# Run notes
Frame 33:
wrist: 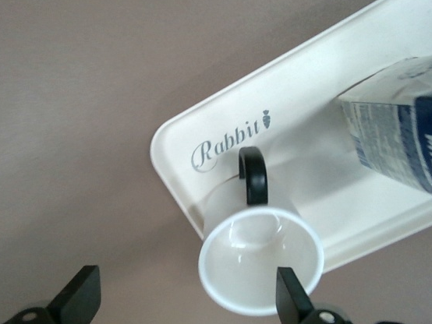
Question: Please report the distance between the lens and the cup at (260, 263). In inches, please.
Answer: around 11.5 in

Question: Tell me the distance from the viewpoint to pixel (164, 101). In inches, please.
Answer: around 10.8 in

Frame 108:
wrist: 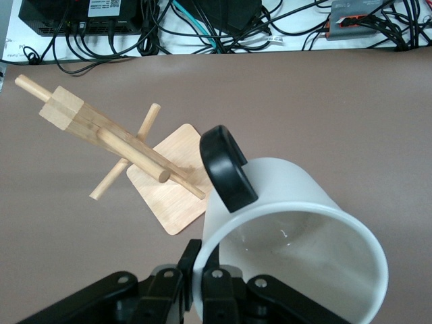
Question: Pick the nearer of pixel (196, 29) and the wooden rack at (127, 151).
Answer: the wooden rack at (127, 151)

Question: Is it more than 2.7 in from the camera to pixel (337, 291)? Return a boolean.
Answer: true

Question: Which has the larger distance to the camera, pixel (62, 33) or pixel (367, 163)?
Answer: pixel (62, 33)

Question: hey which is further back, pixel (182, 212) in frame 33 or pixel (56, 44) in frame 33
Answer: pixel (182, 212) in frame 33

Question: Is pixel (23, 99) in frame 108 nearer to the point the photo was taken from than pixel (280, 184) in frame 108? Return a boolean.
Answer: false

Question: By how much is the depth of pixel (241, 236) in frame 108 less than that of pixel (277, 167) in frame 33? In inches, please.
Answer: 3.5 in

